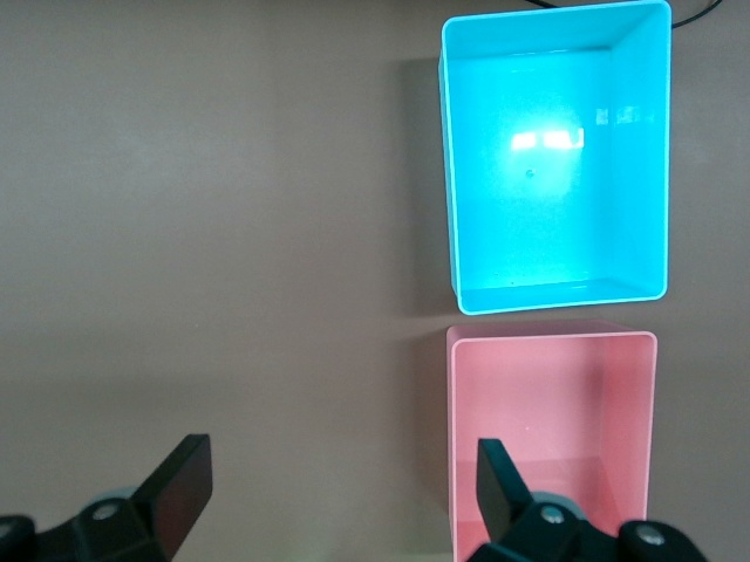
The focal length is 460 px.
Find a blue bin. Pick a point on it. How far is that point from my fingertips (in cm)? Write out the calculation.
Where the fingertips would meet: at (348, 447), depth ≈ 16.4 cm
Blue bin: at (451, 164), depth ≈ 50.3 cm
Forward = object depth - fingertip depth = 50.3 - 16.4 = 33.9 cm
Right of the fingertips ≈ 9.3 cm
Down from the fingertips ≈ -19.1 cm
Distance = √(forward² + right² + down²) = √(33.9² + 9.3² + (-19.1)²) = 40.0 cm
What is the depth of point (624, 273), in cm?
58.7
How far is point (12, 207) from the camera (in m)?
0.600
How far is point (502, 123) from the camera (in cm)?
58.7
